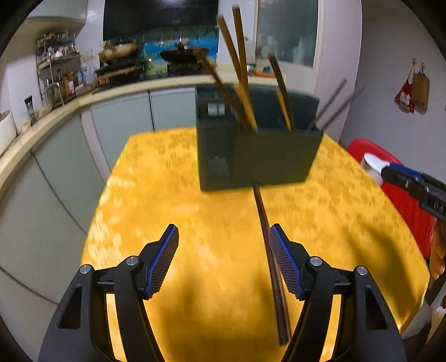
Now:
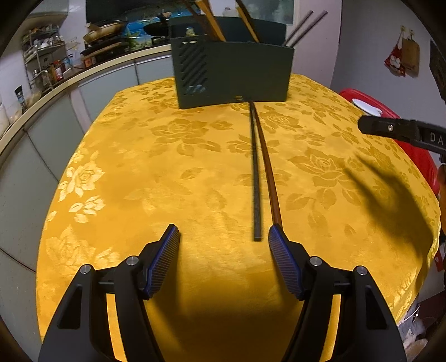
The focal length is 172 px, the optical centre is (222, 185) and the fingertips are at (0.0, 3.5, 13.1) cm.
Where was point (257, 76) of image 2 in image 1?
[282, 164]
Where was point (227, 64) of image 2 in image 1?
[255, 154]
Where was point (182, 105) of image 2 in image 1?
[204, 186]
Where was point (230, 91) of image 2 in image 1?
[254, 178]
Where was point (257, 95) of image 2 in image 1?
[278, 179]
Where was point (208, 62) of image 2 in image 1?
[237, 153]
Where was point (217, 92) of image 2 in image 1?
[241, 179]
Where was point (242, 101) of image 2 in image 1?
[263, 184]
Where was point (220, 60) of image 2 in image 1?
[249, 151]
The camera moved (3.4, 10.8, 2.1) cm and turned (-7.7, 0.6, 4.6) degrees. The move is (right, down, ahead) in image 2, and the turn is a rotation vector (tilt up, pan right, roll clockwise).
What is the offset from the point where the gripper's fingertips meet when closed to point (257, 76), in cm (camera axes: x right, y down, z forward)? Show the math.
Match in image 1: (282, 164)
Lens distortion: too large to triangulate
Depth by eye ≈ 24.7 cm
Right of the camera ≈ 6.0 cm
Down from the camera ≈ -18.5 cm
From the fingertips = (right, down, depth) − fingertips = (6.0, -18.5, 24.7) − (0.0, 3.5, 13.1) = (6.0, -22.0, 11.6) cm
Between the fingers? no
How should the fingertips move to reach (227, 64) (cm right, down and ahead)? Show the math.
Match in image 1: (255, 154)
Lens distortion: too large to triangulate
Depth by eye ≈ 22.2 cm
Right of the camera ≈ 0.8 cm
Down from the camera ≈ -19.1 cm
From the fingertips = (right, down, depth) − fingertips = (0.8, -19.1, 22.2) − (0.0, 3.5, 13.1) = (0.8, -22.6, 9.1) cm
Between the fingers? no
